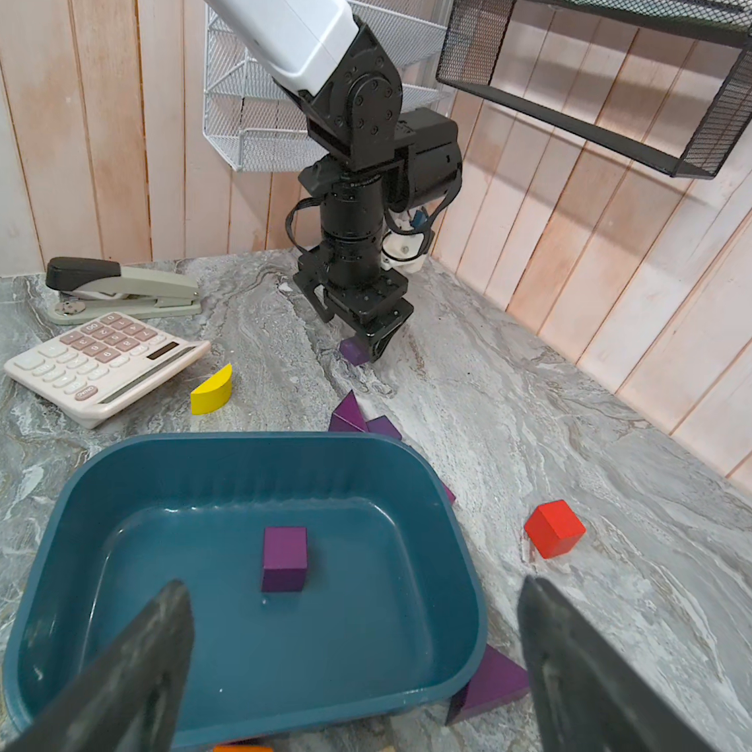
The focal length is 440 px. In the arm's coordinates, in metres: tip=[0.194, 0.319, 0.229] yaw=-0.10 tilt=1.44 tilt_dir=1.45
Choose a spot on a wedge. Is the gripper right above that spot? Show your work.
Wedge: pixel (490, 682)
Going straight down, the gripper lands: below the picture
Gap right in the picture ≈ 0.116 m
Gap up in the picture ≈ 0.068 m
Picture right, in the arm's axes = (cos(yaw), sin(yaw)) = (cos(-0.10), sin(-0.10)) = (0.995, -0.100)
Picture up, in the arm's axes = (-sin(yaw), cos(yaw)) = (0.100, 0.995)
Move = gap right × picture right + gap up × picture up = 0.116 × (0.995, -0.100) + 0.068 × (0.100, 0.995) = (0.122, 0.056) m
Target = tip + move = (0.194, 0.319) + (0.122, 0.056) = (0.316, 0.375) m
Length of the move = √(0.122² + 0.056²) = 0.134 m
Lined up (within 0.02 m)? 0.134 ≥ 0.02, so no
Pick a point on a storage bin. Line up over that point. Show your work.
Storage bin: pixel (136, 484)
Going straight down, the gripper lands: below the picture
Gap right in the picture ≈ -0.128 m
Gap up in the picture ≈ 0.157 m
Picture right, in the arm's axes = (cos(yaw), sin(yaw)) = (cos(-0.10), sin(-0.10)) = (0.995, -0.100)
Picture up, in the arm's axes = (-sin(yaw), cos(yaw)) = (0.100, 0.995)
Move = gap right × picture right + gap up × picture up = -0.128 × (0.995, -0.100) + 0.157 × (0.100, 0.995) = (-0.112, 0.169) m
Target = tip + move = (0.194, 0.319) + (-0.112, 0.169) = (0.082, 0.488) m
Length of the move = √((-0.112)² + 0.169²) = 0.203 m
Lined up to begin with (within 0.02 m)? 0.203 ≥ 0.02, so no
